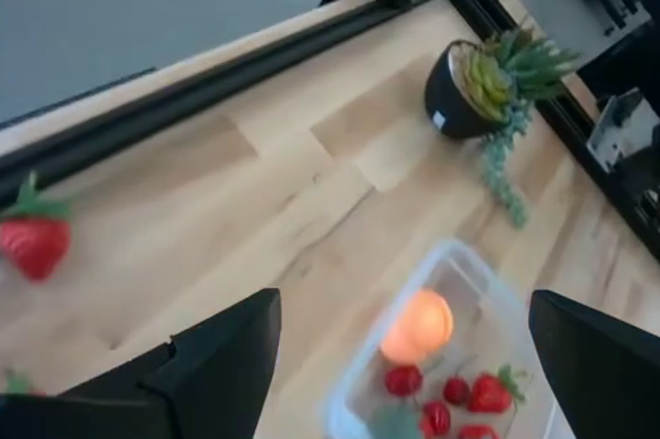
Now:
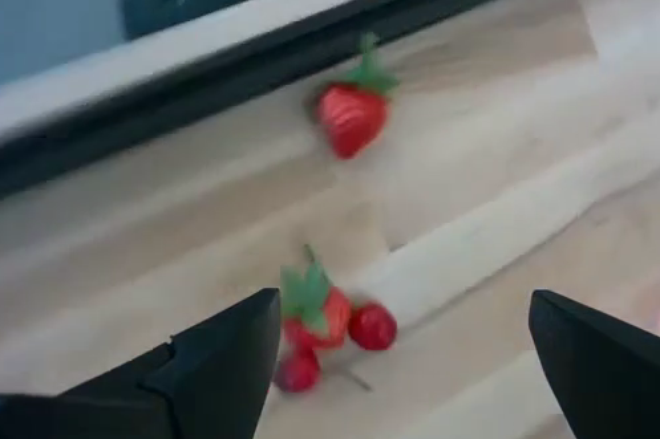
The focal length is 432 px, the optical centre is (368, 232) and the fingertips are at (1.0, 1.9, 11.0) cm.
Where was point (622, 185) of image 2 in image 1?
[312, 239]
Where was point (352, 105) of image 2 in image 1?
[23, 231]
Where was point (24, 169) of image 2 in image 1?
out of view
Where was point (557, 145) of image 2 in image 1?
[247, 224]
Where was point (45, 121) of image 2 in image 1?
out of view
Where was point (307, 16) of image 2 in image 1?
out of view
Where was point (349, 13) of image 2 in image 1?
[4, 165]
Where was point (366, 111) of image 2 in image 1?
[39, 233]
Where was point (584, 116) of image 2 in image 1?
[262, 198]
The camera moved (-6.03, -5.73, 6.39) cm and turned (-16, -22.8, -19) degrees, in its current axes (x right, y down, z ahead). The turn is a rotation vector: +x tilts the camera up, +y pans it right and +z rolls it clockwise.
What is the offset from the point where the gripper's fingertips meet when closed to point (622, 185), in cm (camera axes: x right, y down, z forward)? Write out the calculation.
In image 1: (312, 239)
Lens distortion: small
With the camera's turn undone = (312, 239) rotated by (16, 22.8, 19) degrees = (508, 125)
Disparity in x = 508 − 622 = -114 px
Pixels from centre = 508 − 368 = 140 px
Depth = (focal length × move right − pixels from centre × move ahead) ÷ disparity = (432 × (-6.03) − 140 × 6.39) ÷ (-114) = (-2604.96 − 894.6) ÷ (-114) = -3499.56 ÷ (-114) = 30.7 cm
Right of the camera ≈ 18.2 cm
Down from the camera ≈ -3.4 cm
From the fingertips = (right, down, depth) − fingertips = (18.2, -3.4, 30.7) − (1.0, 1.9, 11.0) = (17.2, -5.3, 19.7) cm
Is that point where the fingertips would close? no
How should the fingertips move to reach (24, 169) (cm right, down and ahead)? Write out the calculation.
In image 1: out of view, so can't triangulate
Depth ≈ 20.0 cm
Right of the camera ≈ -16.2 cm
Down from the camera ≈ -3.0 cm
From the fingertips = (right, down, depth) − fingertips = (-16.2, -3.0, 20.0) − (1.0, 1.9, 11.0) = (-17.2, -4.9, 9.0) cm
Is that point where the fingertips would close? no
